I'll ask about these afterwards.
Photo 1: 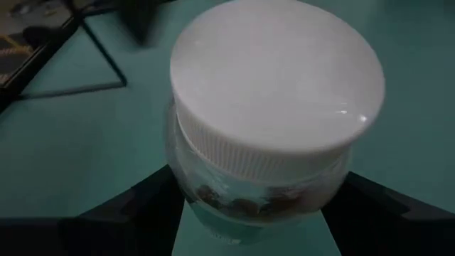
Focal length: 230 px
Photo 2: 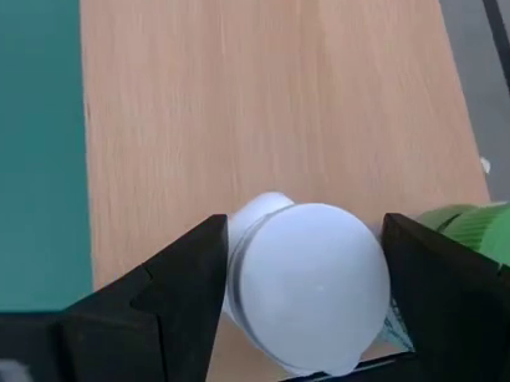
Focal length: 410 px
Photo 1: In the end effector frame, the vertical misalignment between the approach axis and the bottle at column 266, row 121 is 4 centimetres up.
